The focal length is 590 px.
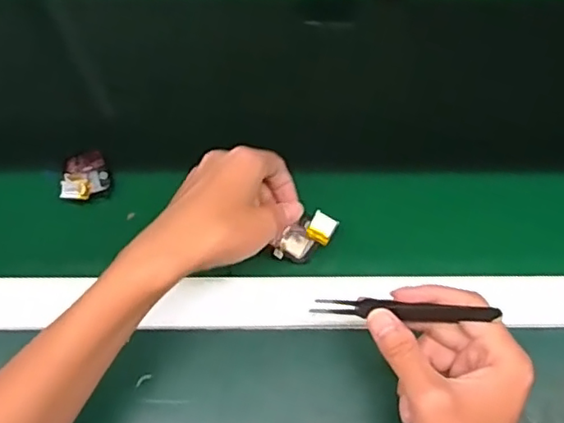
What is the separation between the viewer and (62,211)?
0.497 meters

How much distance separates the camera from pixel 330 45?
2.010ft

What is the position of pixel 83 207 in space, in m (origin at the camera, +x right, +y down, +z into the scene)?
(-0.166, -0.003, 0.497)

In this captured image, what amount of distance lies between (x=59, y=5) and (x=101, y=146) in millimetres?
184

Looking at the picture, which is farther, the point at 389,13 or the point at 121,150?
the point at 121,150

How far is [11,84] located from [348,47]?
15.55 inches

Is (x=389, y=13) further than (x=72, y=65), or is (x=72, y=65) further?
(x=72, y=65)

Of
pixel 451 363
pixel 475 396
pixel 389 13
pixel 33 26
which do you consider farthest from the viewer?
pixel 33 26

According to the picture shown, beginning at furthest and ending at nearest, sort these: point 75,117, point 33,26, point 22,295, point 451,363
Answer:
point 75,117
point 33,26
point 22,295
point 451,363

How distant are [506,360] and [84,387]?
252 mm

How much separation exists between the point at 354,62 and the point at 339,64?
16 mm

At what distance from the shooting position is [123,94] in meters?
0.765

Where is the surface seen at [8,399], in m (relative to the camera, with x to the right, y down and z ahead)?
(-0.150, 0.104, 0.323)

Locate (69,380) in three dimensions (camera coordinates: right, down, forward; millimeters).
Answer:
(-122, 97, 338)

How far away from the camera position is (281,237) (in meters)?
0.461

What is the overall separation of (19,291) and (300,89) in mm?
342

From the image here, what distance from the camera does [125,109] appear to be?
0.782 meters

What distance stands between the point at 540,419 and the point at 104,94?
0.622m

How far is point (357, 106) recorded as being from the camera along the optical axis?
0.638 meters

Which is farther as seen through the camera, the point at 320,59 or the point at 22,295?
the point at 320,59

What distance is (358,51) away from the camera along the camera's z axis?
61.3cm

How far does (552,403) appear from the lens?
41.2cm

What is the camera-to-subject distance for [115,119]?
0.788 m
